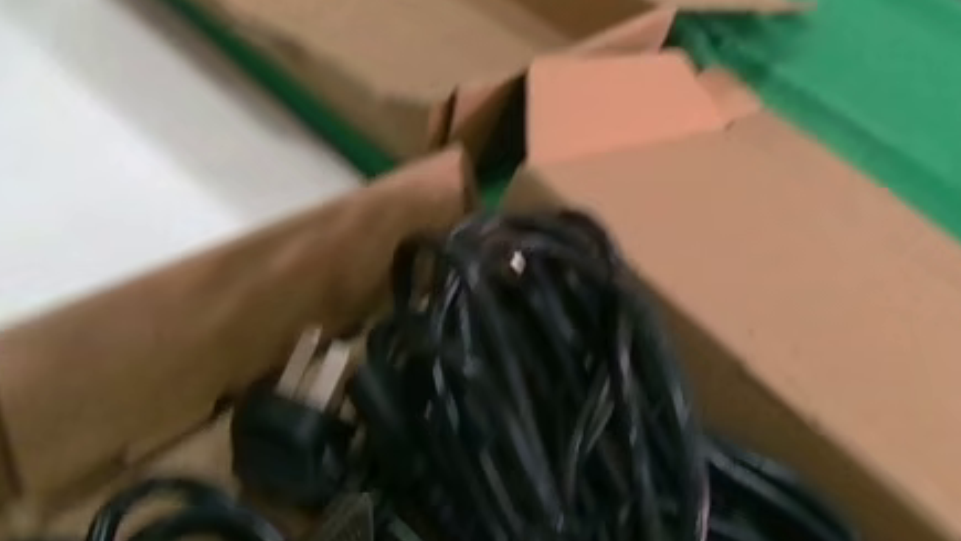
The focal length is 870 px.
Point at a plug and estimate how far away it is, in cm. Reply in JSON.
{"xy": [292, 440], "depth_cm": 25.6}
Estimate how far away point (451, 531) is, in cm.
24.6
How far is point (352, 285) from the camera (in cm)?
31.2
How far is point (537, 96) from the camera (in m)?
0.380
